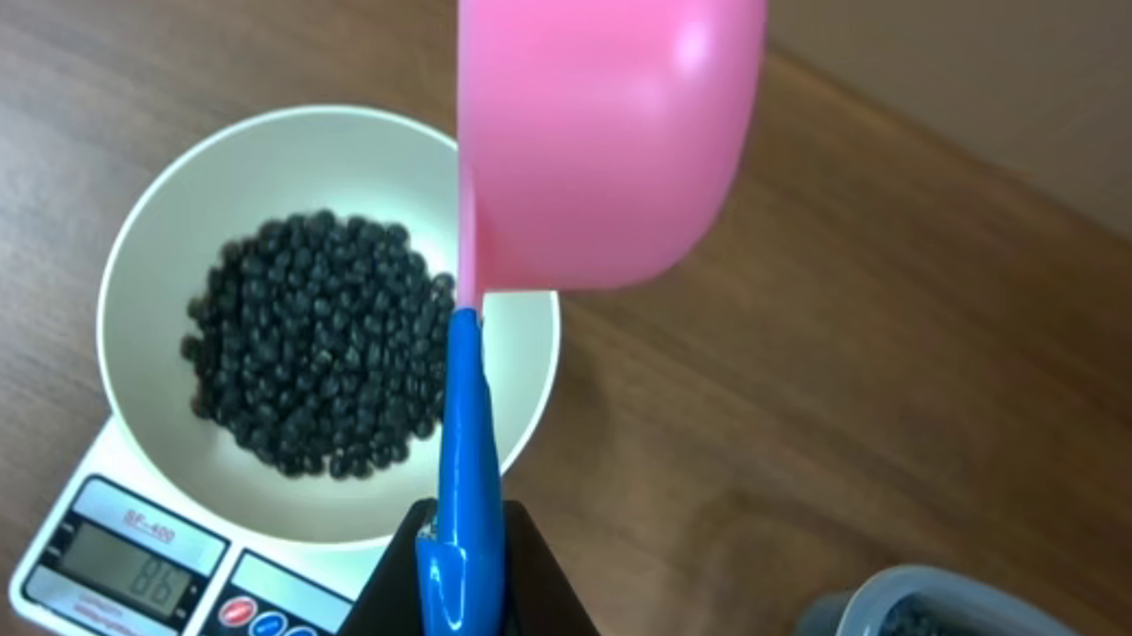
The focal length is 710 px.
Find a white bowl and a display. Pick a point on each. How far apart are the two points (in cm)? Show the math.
White bowl: pixel (344, 158), depth ≈ 31.0 cm
Display: pixel (108, 560), depth ≈ 29.6 cm
Offset in the image plane ≈ 19.7 cm
Depth offset = 31.0 − 29.6 = 1.4 cm
Straight-line distance = √(offset in the image plane² + depth offset²) = √(19.7² + 1.4²) = 19.7 cm
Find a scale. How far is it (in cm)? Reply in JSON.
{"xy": [151, 582], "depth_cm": 29.7}
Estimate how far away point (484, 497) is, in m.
0.071
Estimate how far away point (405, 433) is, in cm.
31.0
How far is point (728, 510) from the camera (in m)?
0.375
